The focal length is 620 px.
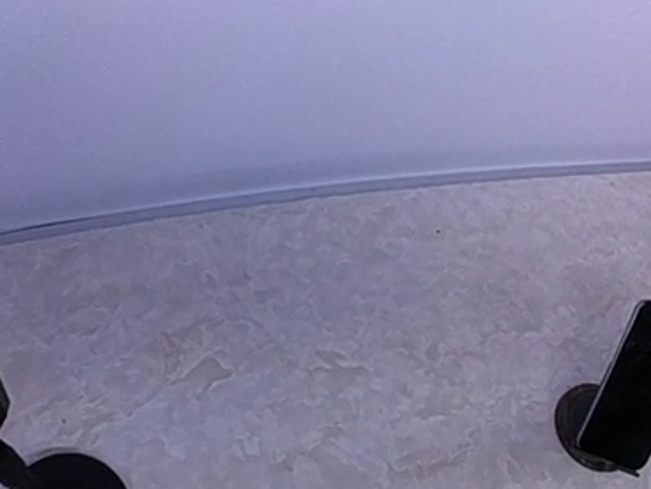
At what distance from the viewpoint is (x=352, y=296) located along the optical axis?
612mm

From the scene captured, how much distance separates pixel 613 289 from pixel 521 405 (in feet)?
0.70

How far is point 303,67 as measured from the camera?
0.60m

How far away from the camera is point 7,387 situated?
499 millimetres

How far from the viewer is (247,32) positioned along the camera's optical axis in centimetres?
55.5

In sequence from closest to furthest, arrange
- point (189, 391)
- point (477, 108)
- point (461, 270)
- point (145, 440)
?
point (145, 440)
point (189, 391)
point (461, 270)
point (477, 108)

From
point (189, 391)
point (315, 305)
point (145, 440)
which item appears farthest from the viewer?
point (315, 305)

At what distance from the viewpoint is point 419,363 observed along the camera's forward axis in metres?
0.57

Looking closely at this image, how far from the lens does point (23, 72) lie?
50.9 centimetres

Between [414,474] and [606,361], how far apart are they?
0.25 m

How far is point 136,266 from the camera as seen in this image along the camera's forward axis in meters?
0.60

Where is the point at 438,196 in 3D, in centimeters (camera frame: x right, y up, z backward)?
(13.3, 5.8, -72.8)

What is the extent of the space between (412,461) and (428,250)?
0.24 m

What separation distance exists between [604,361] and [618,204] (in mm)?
268

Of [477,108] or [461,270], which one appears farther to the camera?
[477,108]

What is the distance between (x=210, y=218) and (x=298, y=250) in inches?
3.99

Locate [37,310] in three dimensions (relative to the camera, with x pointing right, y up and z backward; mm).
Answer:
(-279, -58, -557)

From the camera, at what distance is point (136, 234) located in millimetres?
632

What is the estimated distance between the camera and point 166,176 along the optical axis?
25.85 inches

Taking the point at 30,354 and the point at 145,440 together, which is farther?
the point at 30,354

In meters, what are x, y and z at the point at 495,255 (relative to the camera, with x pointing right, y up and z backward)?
(0.188, -0.011, -0.675)

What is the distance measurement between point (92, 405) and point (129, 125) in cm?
27.0

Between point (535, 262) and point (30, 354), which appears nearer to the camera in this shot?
point (30, 354)
